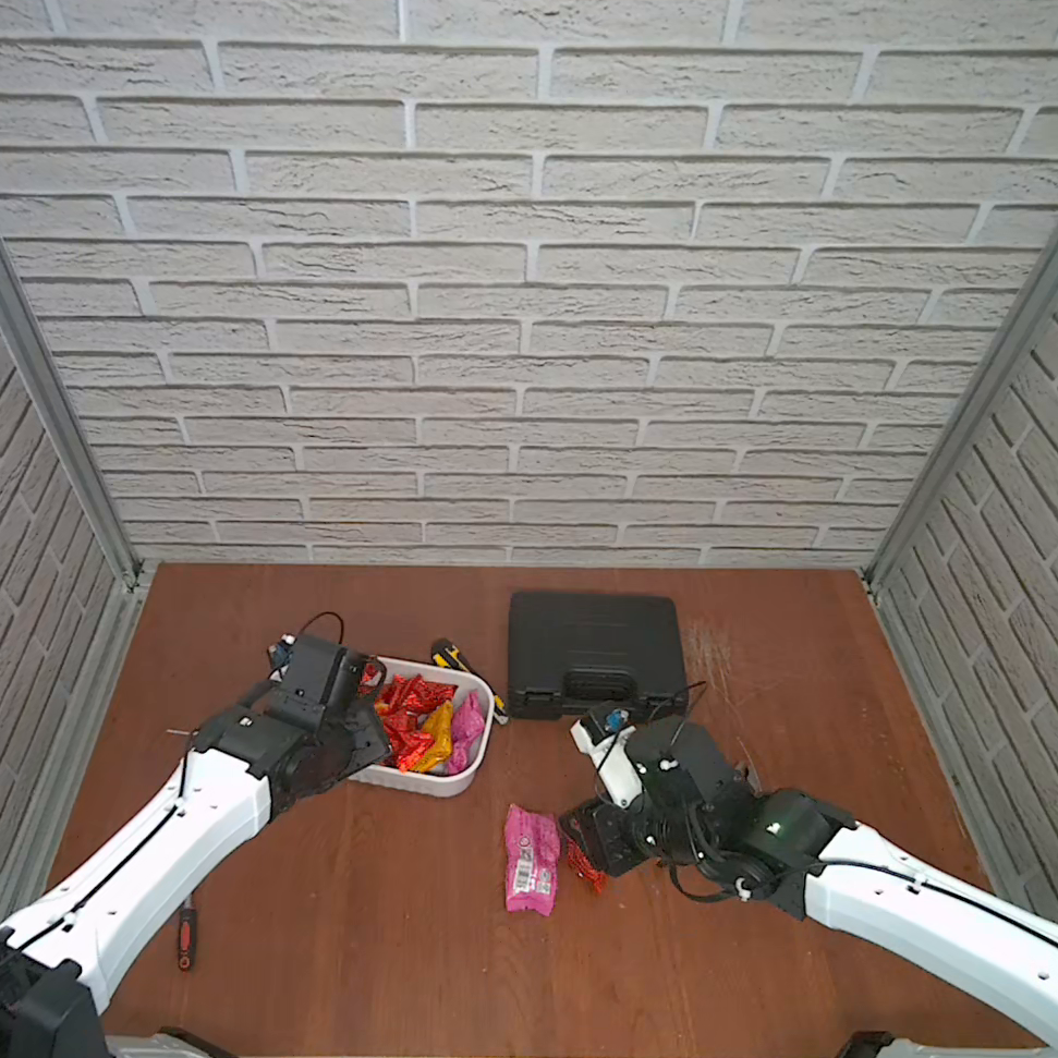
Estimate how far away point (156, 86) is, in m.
0.768
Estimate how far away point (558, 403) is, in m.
1.056
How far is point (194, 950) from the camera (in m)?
0.868
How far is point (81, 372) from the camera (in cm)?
101.7
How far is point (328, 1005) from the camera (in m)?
0.832
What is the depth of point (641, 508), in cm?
118.4
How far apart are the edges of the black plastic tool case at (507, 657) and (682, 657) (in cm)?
23.7
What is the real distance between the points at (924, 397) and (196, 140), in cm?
93.2
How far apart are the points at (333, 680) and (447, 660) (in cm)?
46.2
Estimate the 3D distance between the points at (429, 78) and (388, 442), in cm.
42.8
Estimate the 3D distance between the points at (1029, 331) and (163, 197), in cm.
99.6
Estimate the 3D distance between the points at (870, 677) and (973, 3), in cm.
74.8
